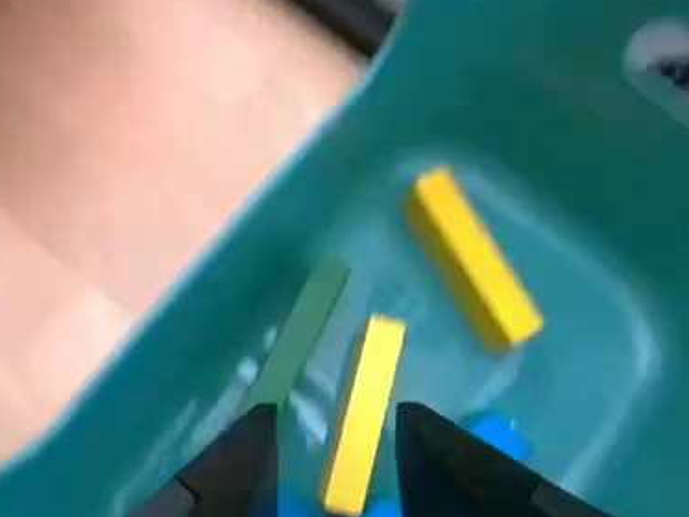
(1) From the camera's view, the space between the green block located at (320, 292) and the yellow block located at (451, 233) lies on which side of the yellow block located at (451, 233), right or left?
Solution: Left
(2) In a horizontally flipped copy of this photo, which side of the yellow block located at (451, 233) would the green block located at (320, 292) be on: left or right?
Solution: Right
